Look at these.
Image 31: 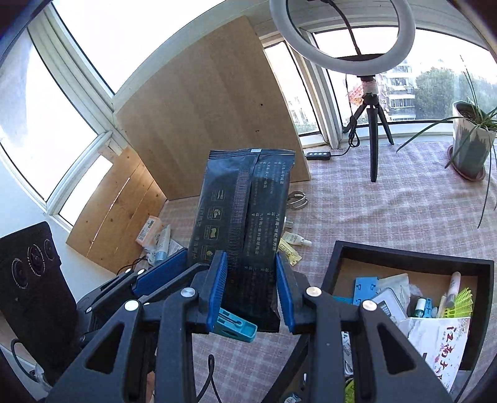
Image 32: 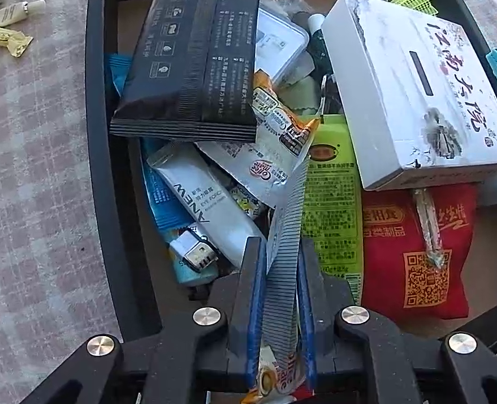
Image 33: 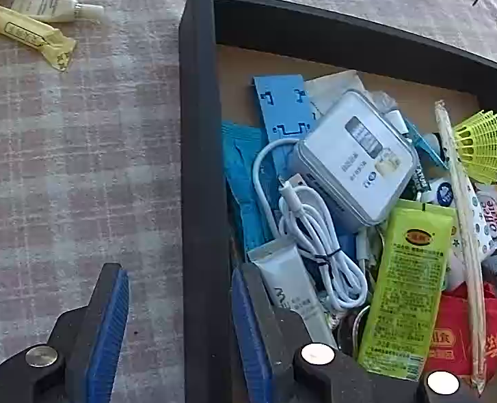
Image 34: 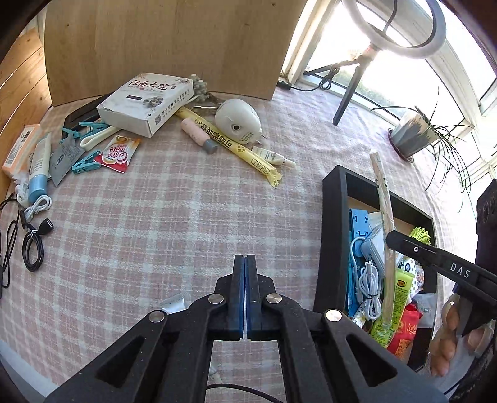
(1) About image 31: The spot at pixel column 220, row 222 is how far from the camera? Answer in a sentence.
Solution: I'd estimate 0.134 metres.
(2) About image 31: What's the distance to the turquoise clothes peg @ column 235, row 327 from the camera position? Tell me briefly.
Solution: About 0.106 metres.
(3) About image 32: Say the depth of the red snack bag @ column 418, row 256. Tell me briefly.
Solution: Somewhere near 0.188 metres.
